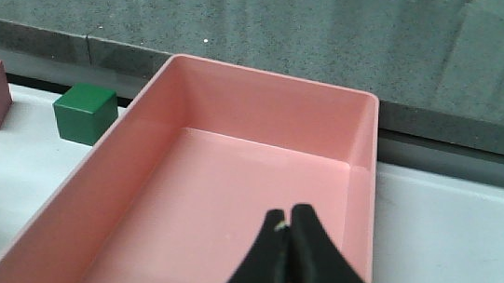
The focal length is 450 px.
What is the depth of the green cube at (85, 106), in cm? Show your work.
True size ≈ 6.7 cm
Endpoints: (77, 142), (91, 85)
Size in pixels = sqrt((91 - 77)^2 + (142 - 85)^2) = 59 px
Distance from the camera = focal length * true size / size in pixels = 450 * 6.7 / 59 = 51.1 cm
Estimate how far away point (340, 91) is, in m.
0.496
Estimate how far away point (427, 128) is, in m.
0.515
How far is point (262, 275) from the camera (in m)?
0.082
